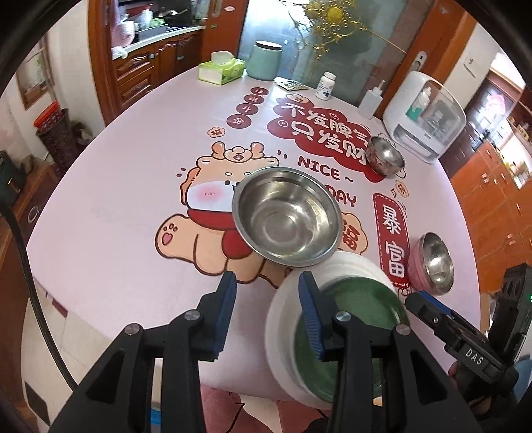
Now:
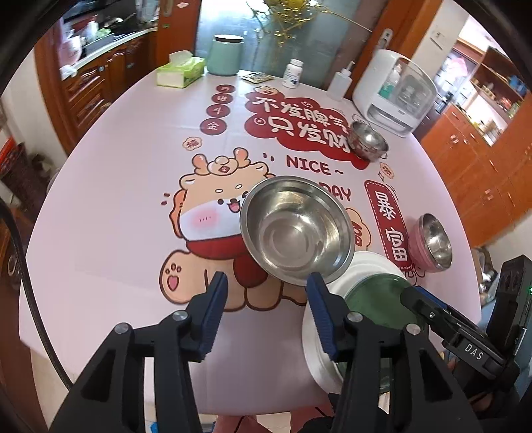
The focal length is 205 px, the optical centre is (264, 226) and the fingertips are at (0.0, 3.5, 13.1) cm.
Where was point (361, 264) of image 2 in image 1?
[349, 265]
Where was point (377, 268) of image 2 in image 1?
[366, 274]
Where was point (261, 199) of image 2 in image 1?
[259, 185]
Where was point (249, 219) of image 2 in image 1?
[243, 199]
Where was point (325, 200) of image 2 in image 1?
[321, 195]
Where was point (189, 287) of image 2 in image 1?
[179, 245]
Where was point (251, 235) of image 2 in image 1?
[241, 213]
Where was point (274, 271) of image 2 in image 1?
[259, 250]
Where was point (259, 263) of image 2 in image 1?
[245, 240]
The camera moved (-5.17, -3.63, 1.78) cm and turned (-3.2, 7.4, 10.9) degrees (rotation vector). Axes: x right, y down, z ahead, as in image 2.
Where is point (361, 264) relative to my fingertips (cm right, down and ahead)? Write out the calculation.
Match in image 1: (349, 265)
Lens distortion: too large to triangulate
Depth ≈ 27.9 cm
Right of the camera ≈ 14.6 cm
Down from the camera ≈ 5.7 cm
Offset = (right, down, depth) - fingertips = (14.6, 5.7, 27.9) - (0.0, 3.5, 13.1) = (14.6, 2.2, 14.8) cm
Between the fingers? no
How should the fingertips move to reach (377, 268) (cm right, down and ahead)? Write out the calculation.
Match in image 1: (366, 274)
Lens distortion: too large to triangulate
Depth ≈ 28.5 cm
Right of the camera ≈ 17.9 cm
Down from the camera ≈ 6.7 cm
Offset = (right, down, depth) - fingertips = (17.9, 6.7, 28.5) - (0.0, 3.5, 13.1) = (17.9, 3.2, 15.4) cm
Between the fingers? no
